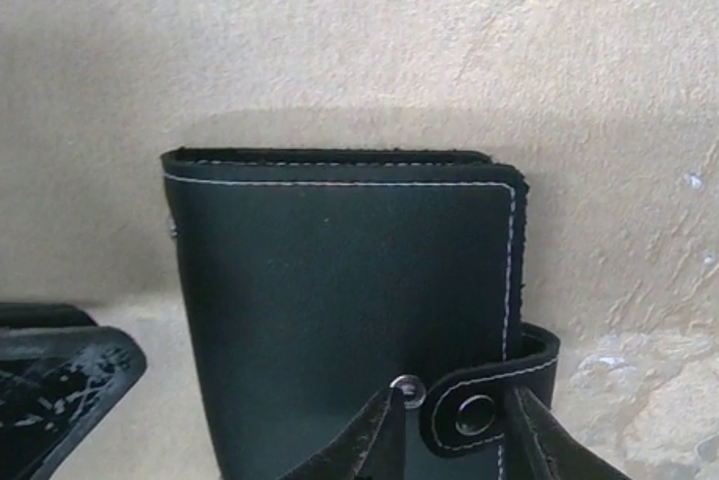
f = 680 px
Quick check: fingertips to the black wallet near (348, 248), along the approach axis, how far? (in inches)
Looks like 0.9 in.
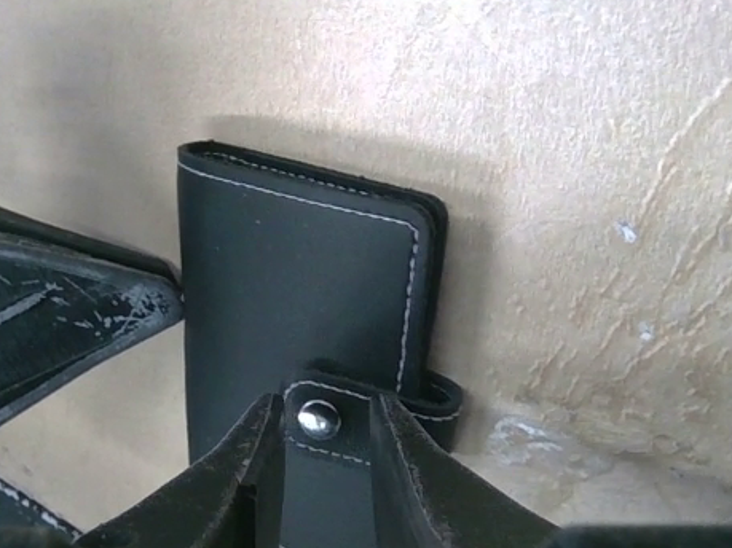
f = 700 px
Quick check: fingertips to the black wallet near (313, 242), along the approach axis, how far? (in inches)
Looks like 1.2 in.
